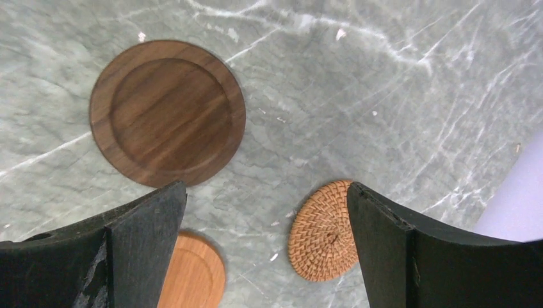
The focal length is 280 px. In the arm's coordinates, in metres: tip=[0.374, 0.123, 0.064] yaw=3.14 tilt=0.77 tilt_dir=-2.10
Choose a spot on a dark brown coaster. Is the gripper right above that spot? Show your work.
Dark brown coaster: at (168, 106)
Spot straight below the gripper: (234, 163)
Error right in the picture ≈ -0.041 m
Error up in the picture ≈ 0.042 m
Picture right, in the arm's axes = (cos(yaw), sin(yaw)) = (cos(3.14), sin(3.14)) = (-1.000, 0.002)
Picture up, in the arm's axes = (-sin(yaw), cos(yaw)) = (-0.002, -1.000)
Move = error right · picture right + error up · picture up = -0.041 · (-1.000, 0.002) + 0.042 · (-0.002, -1.000) = (0.041, -0.042) m
New position = tip + move = (0.374, 0.123) + (0.041, -0.042) = (0.415, 0.081) m
Length of the move = √(0.041² + (-0.042)²) = 0.059 m
Lined up (within 0.02 m)? 0.059 ≥ 0.02, so no
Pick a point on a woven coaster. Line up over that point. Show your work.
Woven coaster: at (323, 255)
Spot straight below the gripper: (234, 163)
Error right in the picture ≈ 0.079 m
Error up in the picture ≈ -0.095 m
Picture right, in the arm's axes = (cos(yaw), sin(yaw)) = (cos(3.14), sin(3.14)) = (-1.000, 0.002)
Picture up, in the arm's axes = (-sin(yaw), cos(yaw)) = (-0.002, -1.000)
Move = error right · picture right + error up · picture up = 0.079 · (-1.000, 0.002) + (-0.095) · (-0.002, -1.000) = (-0.079, 0.095) m
New position = tip + move = (0.374, 0.123) + (-0.079, 0.095) = (0.295, 0.218) m
Length of the move = √((-0.079)² + 0.095²) = 0.124 m
Lined up already (within 0.02 m)? 0.124 ≥ 0.02, so no
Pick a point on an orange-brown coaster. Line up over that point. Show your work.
Orange-brown coaster: at (194, 282)
Spot straight below the gripper: (234, 163)
Error right in the picture ≈ -0.033 m
Error up in the picture ≈ -0.086 m
Picture right, in the arm's axes = (cos(yaw), sin(yaw)) = (cos(3.14), sin(3.14)) = (-1.000, 0.002)
Picture up, in the arm's axes = (-sin(yaw), cos(yaw)) = (-0.002, -1.000)
Move = error right · picture right + error up · picture up = -0.033 · (-1.000, 0.002) + (-0.086) · (-0.002, -1.000) = (0.033, 0.086) m
New position = tip + move = (0.374, 0.123) + (0.033, 0.086) = (0.407, 0.209) m
Length of the move = √(0.033² + 0.086²) = 0.092 m
Lined up already (within 0.02 m)? 0.092 ≥ 0.02, so no
